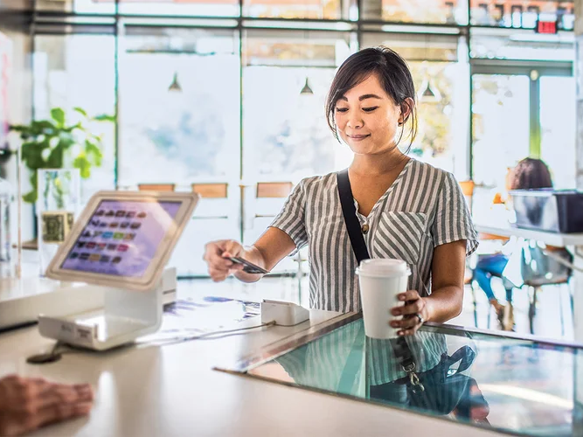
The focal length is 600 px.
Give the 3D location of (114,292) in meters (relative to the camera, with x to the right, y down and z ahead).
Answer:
(-0.36, 0.15, 1.23)

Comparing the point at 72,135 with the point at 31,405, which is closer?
the point at 31,405

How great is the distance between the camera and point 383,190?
68.4 inches

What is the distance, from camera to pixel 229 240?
136 centimetres

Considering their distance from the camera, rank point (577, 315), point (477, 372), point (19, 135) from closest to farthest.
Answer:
point (477, 372) < point (577, 315) < point (19, 135)

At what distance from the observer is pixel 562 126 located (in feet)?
24.3

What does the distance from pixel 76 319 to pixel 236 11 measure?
255 inches

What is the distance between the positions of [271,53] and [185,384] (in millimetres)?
6602

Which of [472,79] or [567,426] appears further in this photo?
[472,79]

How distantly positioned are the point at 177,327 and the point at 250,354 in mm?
278

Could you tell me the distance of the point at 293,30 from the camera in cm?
720

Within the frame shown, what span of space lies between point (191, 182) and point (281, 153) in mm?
1133

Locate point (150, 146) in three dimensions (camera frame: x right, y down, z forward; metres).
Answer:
(-1.65, -0.85, 7.07)

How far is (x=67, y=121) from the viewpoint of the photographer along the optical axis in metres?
6.90

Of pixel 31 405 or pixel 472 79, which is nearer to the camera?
pixel 31 405

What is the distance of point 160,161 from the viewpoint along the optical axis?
7099 mm

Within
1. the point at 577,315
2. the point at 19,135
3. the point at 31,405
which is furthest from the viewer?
the point at 19,135

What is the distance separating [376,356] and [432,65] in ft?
22.2

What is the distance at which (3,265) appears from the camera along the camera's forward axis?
6.34 ft

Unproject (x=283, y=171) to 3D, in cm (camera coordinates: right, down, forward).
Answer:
(-10, -57, 729)

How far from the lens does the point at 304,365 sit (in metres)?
1.06

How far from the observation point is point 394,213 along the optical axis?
1.66m

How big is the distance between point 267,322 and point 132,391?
459 millimetres
